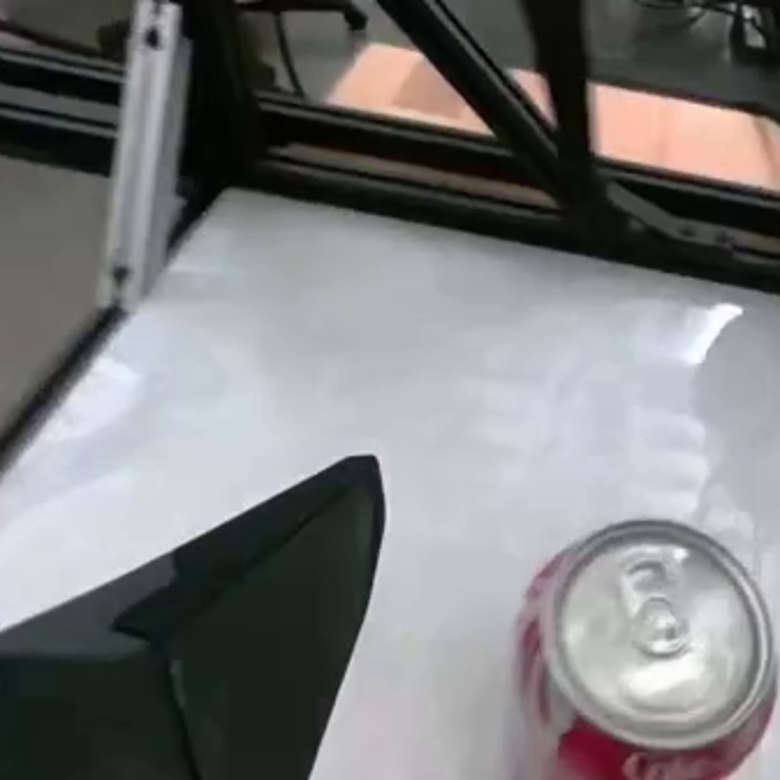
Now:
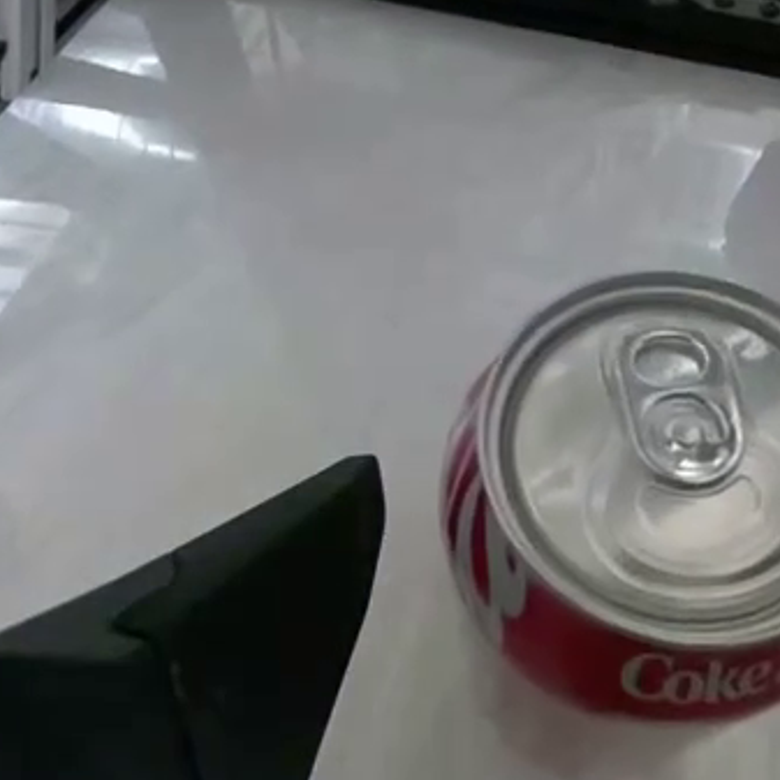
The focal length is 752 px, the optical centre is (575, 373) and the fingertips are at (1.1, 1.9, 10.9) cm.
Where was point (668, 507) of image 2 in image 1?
[650, 667]
